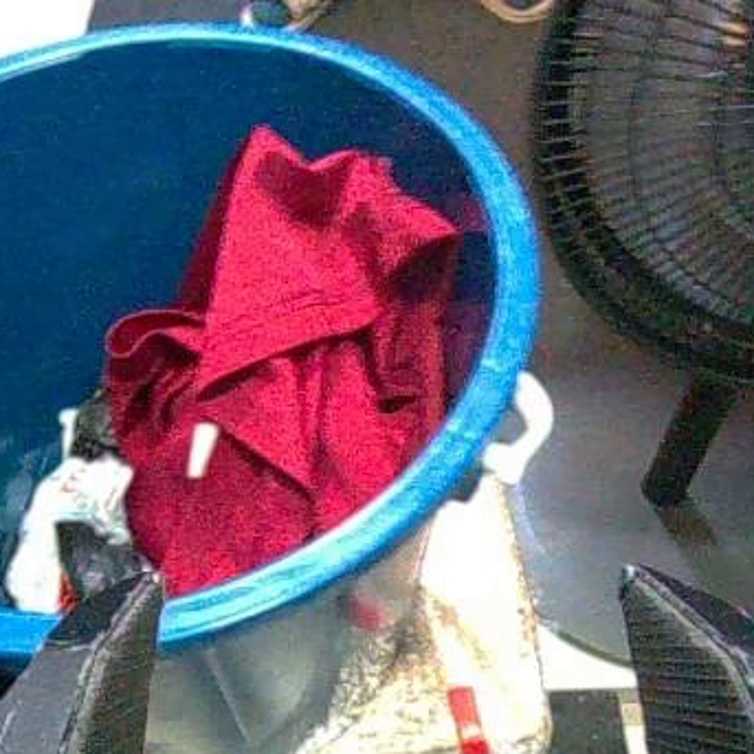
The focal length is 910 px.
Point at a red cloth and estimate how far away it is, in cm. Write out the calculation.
Location: (297, 344)
Edge pixels: (147, 555), (405, 196)
Size in pixels = √((405 − 147)² + (555 − 196)²) = 442 px
Actual size ≈ 19.7 cm
Depth = focal length × actual size / size in pixels = 910 × 19.7 / 442 = 40.6 cm
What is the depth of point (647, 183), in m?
0.472
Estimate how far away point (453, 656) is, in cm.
56.6
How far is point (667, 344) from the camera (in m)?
0.531
